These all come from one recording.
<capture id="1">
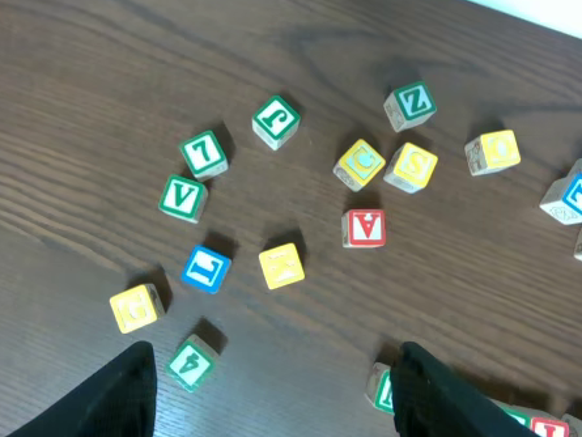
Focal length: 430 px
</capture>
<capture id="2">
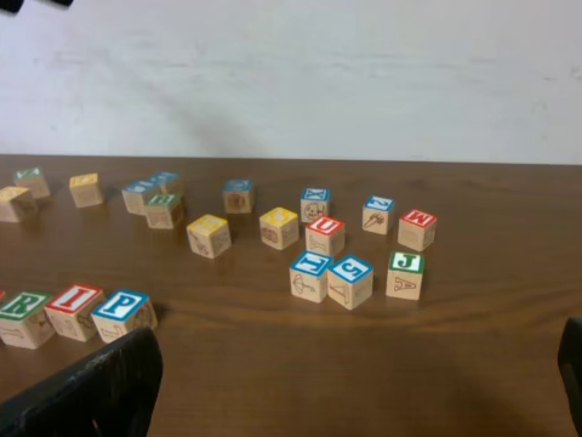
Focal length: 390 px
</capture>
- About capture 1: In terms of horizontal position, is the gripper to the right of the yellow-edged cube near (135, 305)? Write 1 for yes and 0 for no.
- 1
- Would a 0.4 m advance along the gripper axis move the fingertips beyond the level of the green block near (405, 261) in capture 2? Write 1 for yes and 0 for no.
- 1
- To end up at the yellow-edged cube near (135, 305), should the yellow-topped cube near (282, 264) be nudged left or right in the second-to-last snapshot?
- Left
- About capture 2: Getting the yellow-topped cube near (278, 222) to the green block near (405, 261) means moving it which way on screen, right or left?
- Right
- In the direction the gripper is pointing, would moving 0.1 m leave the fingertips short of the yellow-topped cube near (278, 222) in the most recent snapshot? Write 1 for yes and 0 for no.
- 1
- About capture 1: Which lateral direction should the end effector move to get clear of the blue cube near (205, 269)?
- Right
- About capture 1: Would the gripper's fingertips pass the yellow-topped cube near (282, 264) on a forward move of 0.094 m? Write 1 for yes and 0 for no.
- 0
